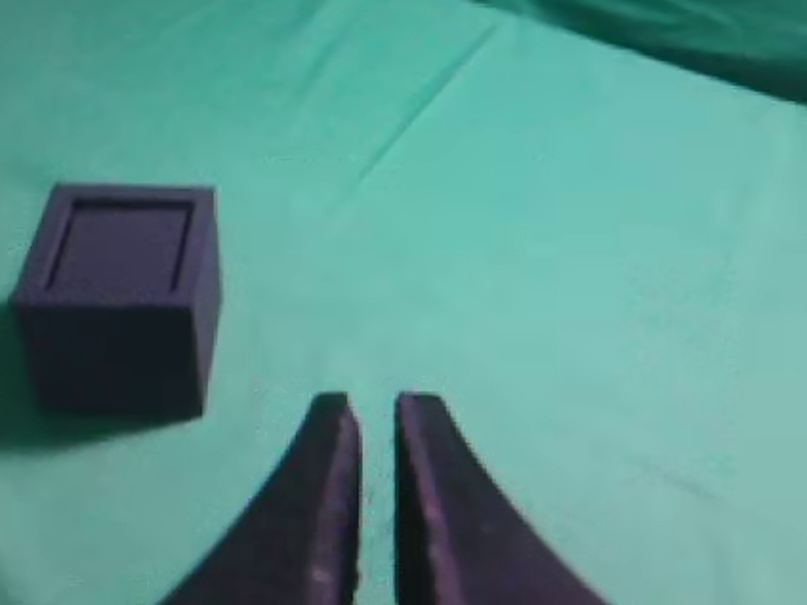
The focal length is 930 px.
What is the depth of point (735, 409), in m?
0.499
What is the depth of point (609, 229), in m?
0.601
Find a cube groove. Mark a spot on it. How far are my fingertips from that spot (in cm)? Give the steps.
Where the fingertips would meet: pixel (369, 385), depth ≈ 12.1 cm
Cube groove: pixel (111, 327), depth ≈ 43.6 cm
Forward = object depth - fingertip depth = 43.6 - 12.1 = 31.5 cm
Right of the fingertips ≈ -12.3 cm
Down from the fingertips ≈ 3.9 cm
Straight-line distance = √(forward² + right² + down²) = √(31.5² + (-12.3)² + 3.9²) = 34.0 cm
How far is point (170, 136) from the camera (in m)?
0.653
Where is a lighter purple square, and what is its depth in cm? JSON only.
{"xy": [121, 249], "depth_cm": 45.6}
